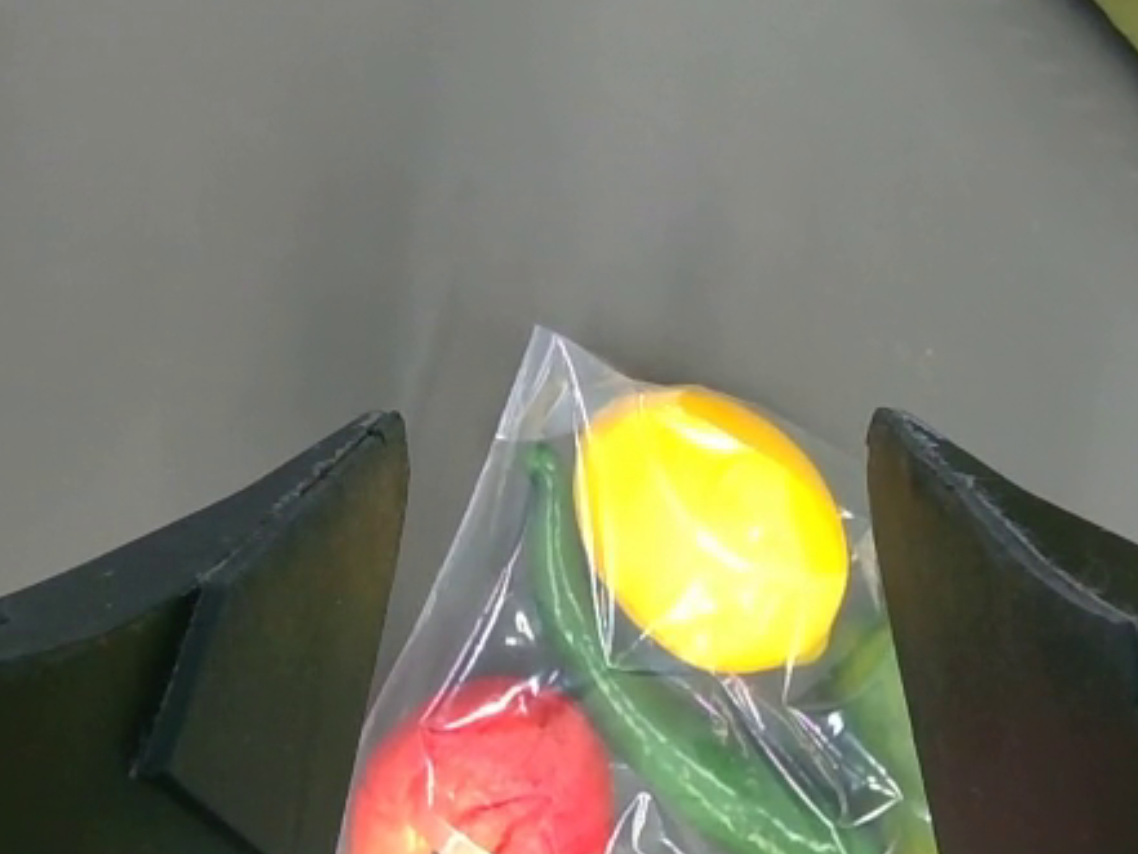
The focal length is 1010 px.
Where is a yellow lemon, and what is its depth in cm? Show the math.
Location: (708, 522)
Endpoints: (682, 388), (742, 671)
Size in the image = sqrt((742 - 682)^2 + (671 - 388)^2) = 289 px
Physical size ≈ 7.7 cm
Distance = focal length * physical size / size in the image = 1010 * 7.7 / 289 = 26.9 cm
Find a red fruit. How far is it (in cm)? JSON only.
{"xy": [491, 783], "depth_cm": 25.3}
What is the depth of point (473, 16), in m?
0.325
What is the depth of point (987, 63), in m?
0.353
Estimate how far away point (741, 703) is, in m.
0.312
